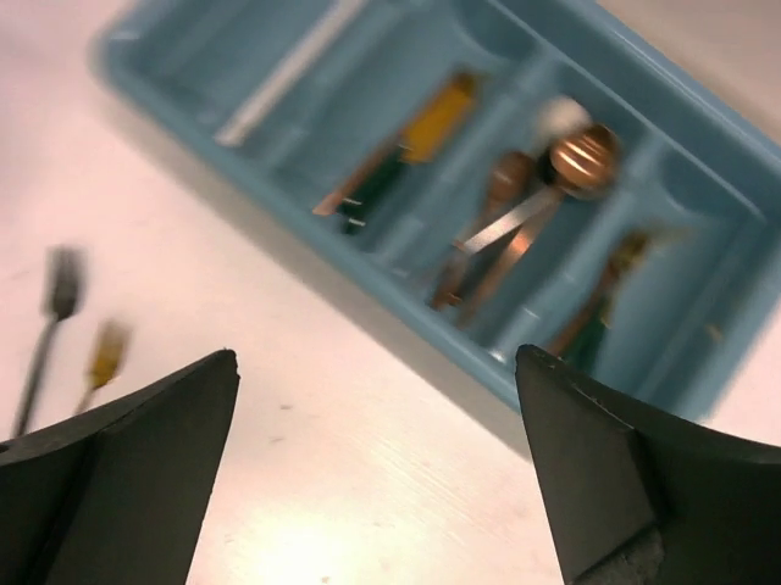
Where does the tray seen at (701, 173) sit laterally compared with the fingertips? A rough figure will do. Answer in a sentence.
I'd say 28 cm to the right.

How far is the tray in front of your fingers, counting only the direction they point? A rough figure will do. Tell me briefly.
Estimated 27 cm.

